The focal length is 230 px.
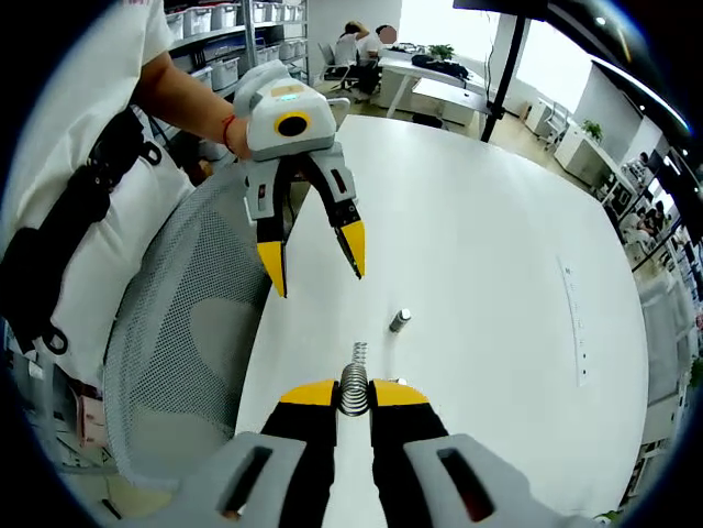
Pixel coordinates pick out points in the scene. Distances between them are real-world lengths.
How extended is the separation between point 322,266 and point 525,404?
1.275 ft

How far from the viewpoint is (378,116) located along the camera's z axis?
2.232 meters

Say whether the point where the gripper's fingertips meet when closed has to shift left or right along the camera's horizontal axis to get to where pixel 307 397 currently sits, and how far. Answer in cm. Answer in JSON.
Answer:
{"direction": "left", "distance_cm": 2.4}

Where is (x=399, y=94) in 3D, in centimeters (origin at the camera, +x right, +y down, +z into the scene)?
(38.0, -155.6, 155.2)

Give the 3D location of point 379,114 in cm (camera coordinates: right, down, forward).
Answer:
(28.0, -184.9, 225.3)

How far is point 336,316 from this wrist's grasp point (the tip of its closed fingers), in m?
0.185

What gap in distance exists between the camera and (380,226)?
388 millimetres

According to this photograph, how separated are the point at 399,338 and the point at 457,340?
86 millimetres

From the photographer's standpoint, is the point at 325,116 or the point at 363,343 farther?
the point at 363,343

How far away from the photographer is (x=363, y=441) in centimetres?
22.8

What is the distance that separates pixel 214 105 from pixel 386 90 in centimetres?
270.3

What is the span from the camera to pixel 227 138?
0.206m

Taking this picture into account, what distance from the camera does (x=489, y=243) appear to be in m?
0.383

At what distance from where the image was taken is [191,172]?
3.999 feet

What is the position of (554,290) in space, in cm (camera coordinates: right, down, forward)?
(39.9, 3.6, 33.8)

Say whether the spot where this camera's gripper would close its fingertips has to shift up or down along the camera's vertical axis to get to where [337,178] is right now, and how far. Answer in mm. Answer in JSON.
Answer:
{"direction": "up", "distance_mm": 147}

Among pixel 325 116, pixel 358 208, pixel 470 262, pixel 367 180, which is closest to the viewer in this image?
pixel 325 116

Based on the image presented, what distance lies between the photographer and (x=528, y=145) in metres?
2.374

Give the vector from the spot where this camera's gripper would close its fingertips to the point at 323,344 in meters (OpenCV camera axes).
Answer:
(-0.045, 0.031, 0.163)

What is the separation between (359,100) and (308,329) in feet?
10.478

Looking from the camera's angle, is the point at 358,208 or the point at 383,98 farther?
the point at 383,98

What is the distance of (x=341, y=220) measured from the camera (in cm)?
19.9

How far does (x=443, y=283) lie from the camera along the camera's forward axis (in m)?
0.339

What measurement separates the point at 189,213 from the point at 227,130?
0.114m

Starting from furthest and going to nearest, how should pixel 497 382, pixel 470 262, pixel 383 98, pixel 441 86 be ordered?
pixel 383 98 → pixel 441 86 → pixel 470 262 → pixel 497 382

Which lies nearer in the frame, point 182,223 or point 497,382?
point 182,223

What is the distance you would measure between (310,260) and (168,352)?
0.245 metres
